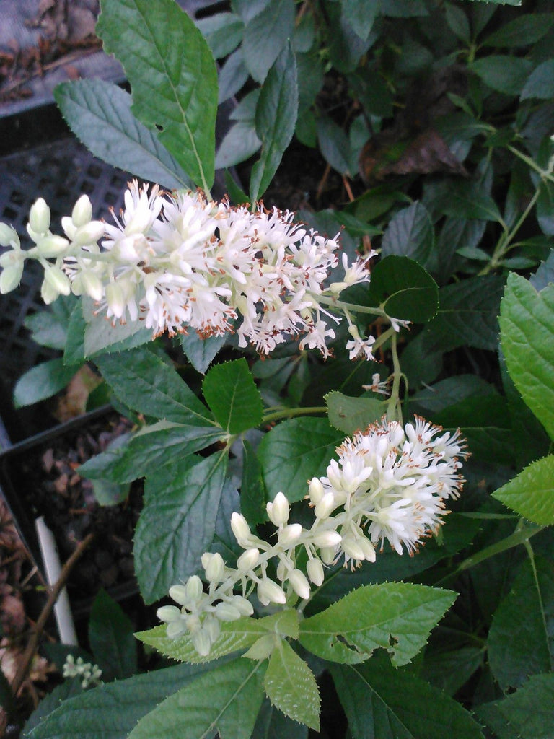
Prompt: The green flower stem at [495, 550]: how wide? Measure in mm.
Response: 3

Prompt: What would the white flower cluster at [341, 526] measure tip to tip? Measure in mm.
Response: 89

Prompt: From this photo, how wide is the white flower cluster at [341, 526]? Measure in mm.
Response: 25

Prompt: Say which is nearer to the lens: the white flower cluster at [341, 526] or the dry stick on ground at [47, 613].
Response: white flower cluster

